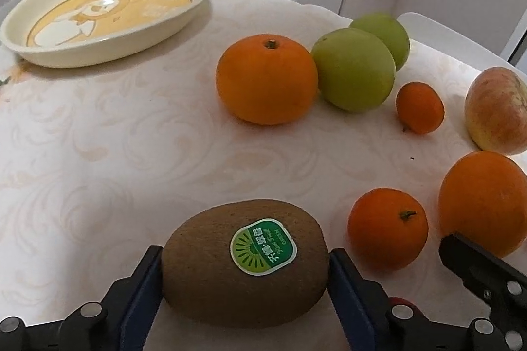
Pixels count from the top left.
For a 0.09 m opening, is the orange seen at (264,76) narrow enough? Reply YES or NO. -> YES
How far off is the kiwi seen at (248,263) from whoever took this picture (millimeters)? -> approximately 84 mm
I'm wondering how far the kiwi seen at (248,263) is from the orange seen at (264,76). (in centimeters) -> approximately 9.4 cm
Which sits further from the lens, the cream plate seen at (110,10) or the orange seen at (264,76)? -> the cream plate
